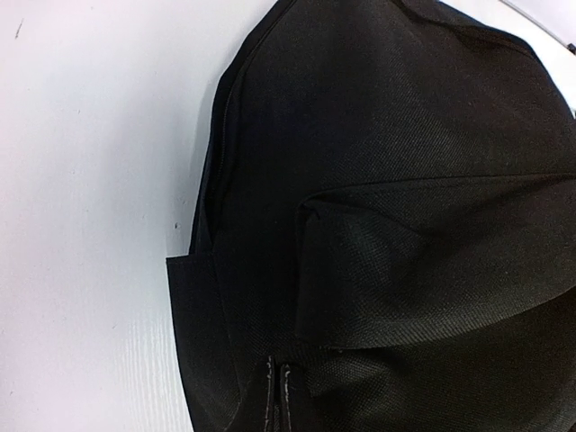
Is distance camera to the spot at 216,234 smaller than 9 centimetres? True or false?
false
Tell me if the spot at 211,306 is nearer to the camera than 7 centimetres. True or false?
false
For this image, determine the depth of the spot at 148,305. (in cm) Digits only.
19.6
